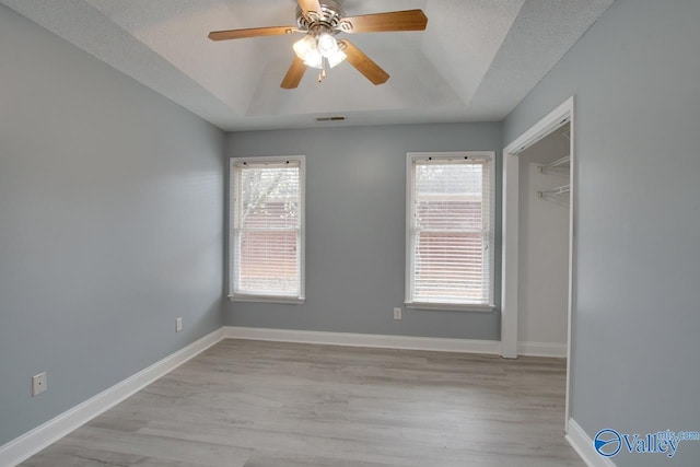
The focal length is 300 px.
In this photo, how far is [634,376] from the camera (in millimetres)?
1390

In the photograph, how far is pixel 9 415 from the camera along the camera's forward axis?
1.66 metres

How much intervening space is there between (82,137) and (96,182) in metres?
0.30

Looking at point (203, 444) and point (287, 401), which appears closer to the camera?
point (203, 444)

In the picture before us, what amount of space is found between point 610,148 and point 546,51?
33.0 inches

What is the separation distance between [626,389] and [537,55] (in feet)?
6.53

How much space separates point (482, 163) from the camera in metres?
3.26

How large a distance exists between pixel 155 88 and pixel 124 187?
2.95ft

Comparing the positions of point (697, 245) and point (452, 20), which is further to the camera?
point (452, 20)

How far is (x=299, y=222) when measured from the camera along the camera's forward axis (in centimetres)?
352

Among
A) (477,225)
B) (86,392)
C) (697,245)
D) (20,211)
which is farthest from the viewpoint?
(477,225)

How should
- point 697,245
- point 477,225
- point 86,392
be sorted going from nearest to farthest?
point 697,245 → point 86,392 → point 477,225

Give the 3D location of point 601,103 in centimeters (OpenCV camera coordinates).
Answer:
(134, -69, 162)

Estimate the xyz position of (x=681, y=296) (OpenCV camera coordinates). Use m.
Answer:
(1.28, 0.24, 1.17)

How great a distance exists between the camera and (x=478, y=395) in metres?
2.42

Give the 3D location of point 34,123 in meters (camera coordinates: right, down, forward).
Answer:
(-1.82, -0.64, 1.75)

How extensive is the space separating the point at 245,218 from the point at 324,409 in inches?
91.0

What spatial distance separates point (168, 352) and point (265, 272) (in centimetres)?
122

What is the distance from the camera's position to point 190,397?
236cm

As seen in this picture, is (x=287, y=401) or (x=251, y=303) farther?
(x=251, y=303)

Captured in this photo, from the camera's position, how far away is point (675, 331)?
1193mm

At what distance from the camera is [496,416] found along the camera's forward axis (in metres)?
2.15

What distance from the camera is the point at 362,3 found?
217cm
